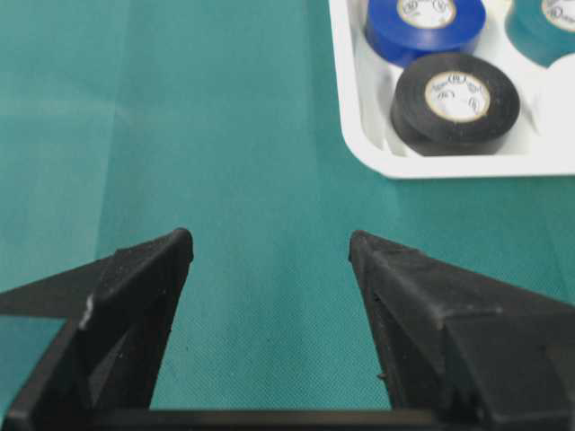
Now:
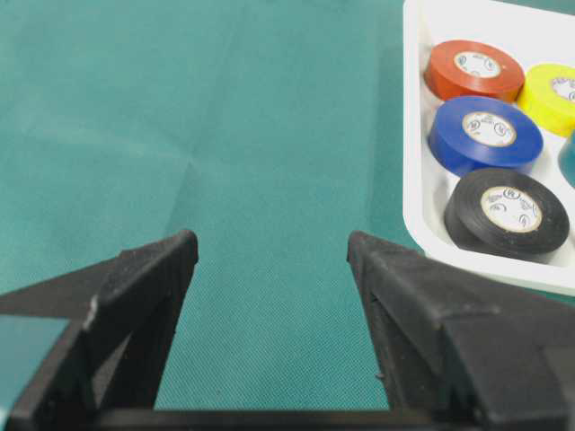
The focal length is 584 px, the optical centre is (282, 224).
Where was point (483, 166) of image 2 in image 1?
[425, 53]
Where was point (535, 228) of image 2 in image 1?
[485, 113]
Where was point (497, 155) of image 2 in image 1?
[438, 38]
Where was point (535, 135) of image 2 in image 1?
[476, 5]
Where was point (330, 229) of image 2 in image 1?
[274, 156]
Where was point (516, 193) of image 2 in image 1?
[461, 77]
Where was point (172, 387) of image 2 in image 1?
hidden
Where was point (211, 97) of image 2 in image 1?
[125, 30]
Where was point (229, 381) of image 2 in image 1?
[196, 337]
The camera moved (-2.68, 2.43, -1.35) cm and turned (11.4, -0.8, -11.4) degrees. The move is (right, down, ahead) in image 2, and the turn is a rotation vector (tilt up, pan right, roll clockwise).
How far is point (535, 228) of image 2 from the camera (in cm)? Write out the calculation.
In image 1: (485, 113)
Lens distortion: small
With the camera's turn undone = (485, 113) rotated by (-11.4, 0.8, 11.4) degrees = (498, 272)
Disparity in y = 272 - 228 = 44 px
Pixels from centre = 272 - 224 = 48 px
Depth = (focal length * move down - pixels from centre * move ahead) / disparity = (584 * 2.43 - 48 * (-1.35)) / 44 = (1419.12 - (-64.8)) / 44 = 1483.92 / 44 = 33.7 cm
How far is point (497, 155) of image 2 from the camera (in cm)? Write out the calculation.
In image 1: (438, 38)
Lens distortion: small
With the camera's turn undone = (438, 38) rotated by (-11.4, 0.8, 11.4) degrees = (462, 192)
Disparity in y = 192 - 155 = 37 px
Pixels from centre = 192 - 224 = -32 px
Depth = (focal length * move down - pixels from centre * move ahead) / disparity = (584 * 2.43 - (-32) * (-1.35)) / 37 = (1419.12 - 43.2) / 37 = 1375.92 / 37 = 37.2 cm
